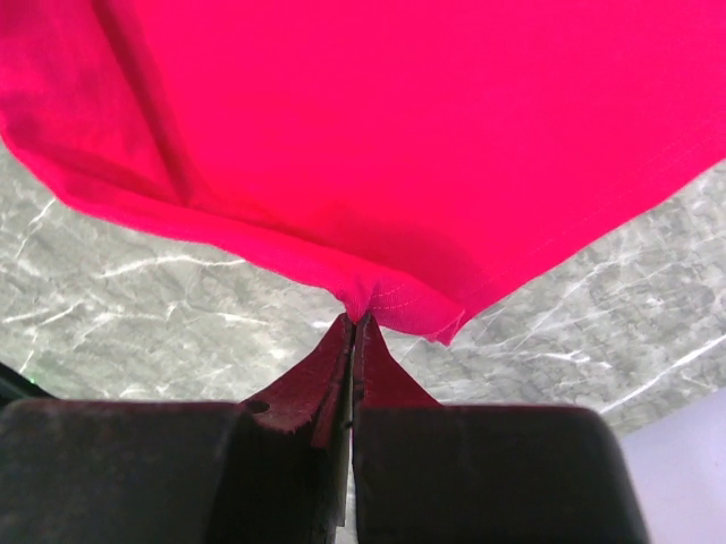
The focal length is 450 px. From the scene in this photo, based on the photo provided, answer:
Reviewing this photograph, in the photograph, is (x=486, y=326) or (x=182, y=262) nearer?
(x=182, y=262)

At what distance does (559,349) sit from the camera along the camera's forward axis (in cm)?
24.4

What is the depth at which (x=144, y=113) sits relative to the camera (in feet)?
0.536

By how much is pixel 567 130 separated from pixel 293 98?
0.364 feet

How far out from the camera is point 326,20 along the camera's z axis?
0.158 metres

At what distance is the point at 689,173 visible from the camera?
19.5cm

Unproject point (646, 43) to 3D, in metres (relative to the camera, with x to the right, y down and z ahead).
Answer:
(0.105, -0.087, 0.170)

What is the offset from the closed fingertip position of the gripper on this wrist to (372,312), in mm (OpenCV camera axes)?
(6, -2, 26)

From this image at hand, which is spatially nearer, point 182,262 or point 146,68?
point 146,68

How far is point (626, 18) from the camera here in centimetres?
16.5

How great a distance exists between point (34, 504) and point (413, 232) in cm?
17.4

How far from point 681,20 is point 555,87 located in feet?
0.167

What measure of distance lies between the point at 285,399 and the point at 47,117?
145mm

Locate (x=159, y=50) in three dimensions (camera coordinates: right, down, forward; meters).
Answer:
(-0.075, -0.078, 0.156)

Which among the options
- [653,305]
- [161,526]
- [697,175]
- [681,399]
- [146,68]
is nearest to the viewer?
[161,526]

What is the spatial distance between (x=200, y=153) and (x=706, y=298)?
0.846 ft

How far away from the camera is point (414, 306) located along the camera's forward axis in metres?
0.199

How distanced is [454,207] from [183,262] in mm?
126

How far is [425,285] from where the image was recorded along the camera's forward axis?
0.671 ft

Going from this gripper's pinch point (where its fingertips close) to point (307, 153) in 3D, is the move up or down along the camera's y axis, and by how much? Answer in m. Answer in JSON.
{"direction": "up", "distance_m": 0.065}

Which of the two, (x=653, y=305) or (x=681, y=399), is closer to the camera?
(x=653, y=305)

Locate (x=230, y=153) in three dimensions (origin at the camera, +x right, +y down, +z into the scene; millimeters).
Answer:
(-55, -45, 173)

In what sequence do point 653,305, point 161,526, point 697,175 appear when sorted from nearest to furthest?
point 161,526, point 697,175, point 653,305

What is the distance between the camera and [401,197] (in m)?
0.188

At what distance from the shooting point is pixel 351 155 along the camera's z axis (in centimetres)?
17.9

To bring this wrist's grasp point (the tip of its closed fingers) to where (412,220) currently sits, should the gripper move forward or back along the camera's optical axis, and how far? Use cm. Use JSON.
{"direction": "forward", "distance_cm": 4.4}

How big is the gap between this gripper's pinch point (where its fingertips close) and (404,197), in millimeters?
65
